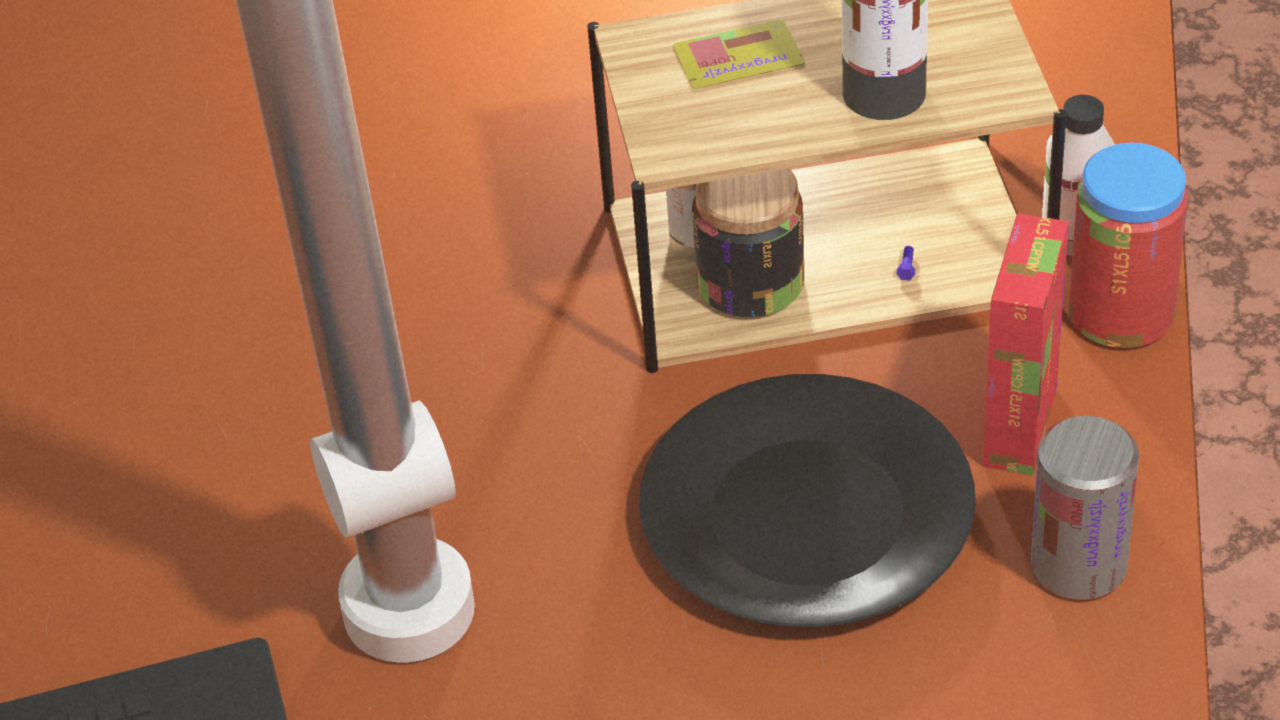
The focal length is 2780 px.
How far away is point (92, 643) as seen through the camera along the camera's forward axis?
6.316 feet

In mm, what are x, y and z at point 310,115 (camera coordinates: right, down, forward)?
(-189, -140, 1594)

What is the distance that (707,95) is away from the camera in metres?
2.006

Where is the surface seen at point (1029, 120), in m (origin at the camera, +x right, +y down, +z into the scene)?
(0.276, -0.170, 1.970)

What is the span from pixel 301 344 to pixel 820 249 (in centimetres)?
40.5

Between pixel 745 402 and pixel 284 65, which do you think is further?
pixel 745 402

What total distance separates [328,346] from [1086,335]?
631mm

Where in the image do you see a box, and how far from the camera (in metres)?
(1024, 342), 1.889 metres

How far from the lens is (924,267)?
2.124 metres

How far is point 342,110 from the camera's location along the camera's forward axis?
63.29 inches

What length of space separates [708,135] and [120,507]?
0.503m

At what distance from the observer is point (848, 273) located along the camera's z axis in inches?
83.63

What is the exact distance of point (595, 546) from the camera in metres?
1.960

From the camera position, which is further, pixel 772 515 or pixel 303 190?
pixel 772 515

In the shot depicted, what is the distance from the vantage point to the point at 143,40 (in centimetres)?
238.5

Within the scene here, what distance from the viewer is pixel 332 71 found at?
158.7cm

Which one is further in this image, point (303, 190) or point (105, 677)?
point (105, 677)

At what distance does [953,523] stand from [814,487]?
0.108 m

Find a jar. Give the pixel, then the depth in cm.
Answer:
[1127,245], 198.2 cm
